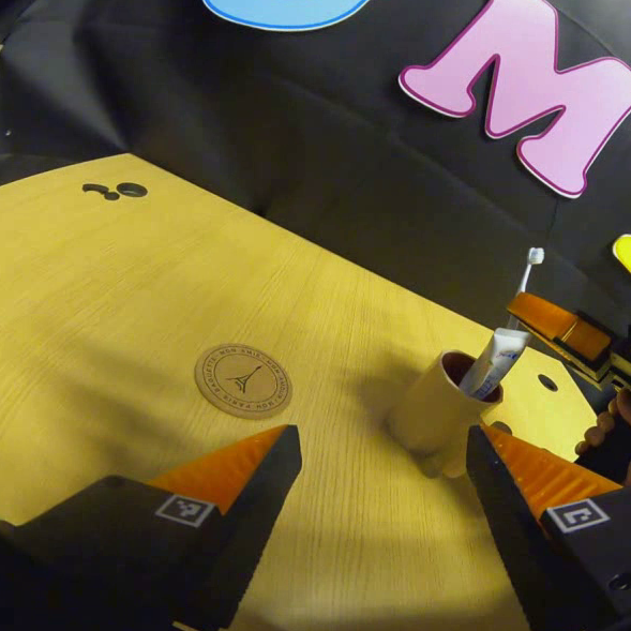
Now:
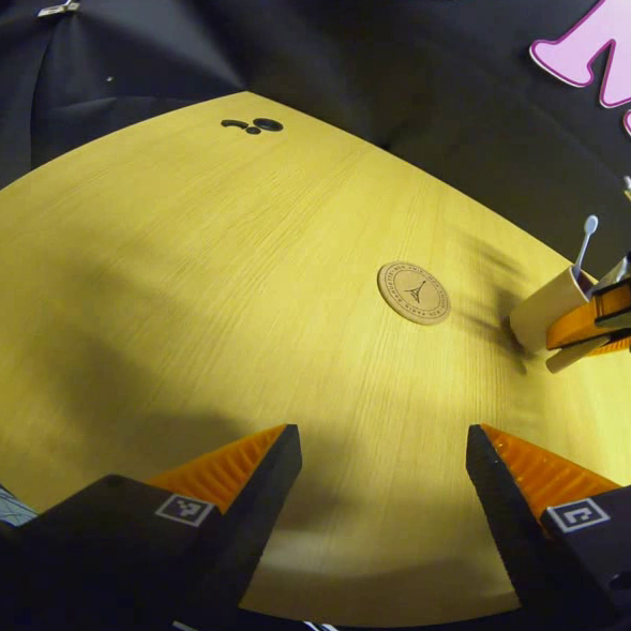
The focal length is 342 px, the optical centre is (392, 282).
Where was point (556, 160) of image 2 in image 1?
[444, 207]
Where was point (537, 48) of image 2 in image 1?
[407, 76]
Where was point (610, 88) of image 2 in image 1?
[496, 114]
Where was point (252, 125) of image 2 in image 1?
[113, 190]
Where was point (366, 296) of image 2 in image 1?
[175, 386]
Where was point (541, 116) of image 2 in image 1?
[420, 158]
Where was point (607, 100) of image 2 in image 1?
[495, 128]
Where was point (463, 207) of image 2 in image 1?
[340, 272]
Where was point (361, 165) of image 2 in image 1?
[220, 231]
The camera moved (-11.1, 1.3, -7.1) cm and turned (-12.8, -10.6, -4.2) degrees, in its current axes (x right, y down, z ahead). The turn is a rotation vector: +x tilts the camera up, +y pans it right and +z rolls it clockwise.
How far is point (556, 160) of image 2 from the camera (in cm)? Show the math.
Match in image 1: (444, 207)
Lens distortion: too large to triangulate
Depth ≈ 55.2 cm
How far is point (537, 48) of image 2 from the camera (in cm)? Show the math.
Match in image 1: (407, 76)
Lens distortion: too large to triangulate
Depth ≈ 39.4 cm
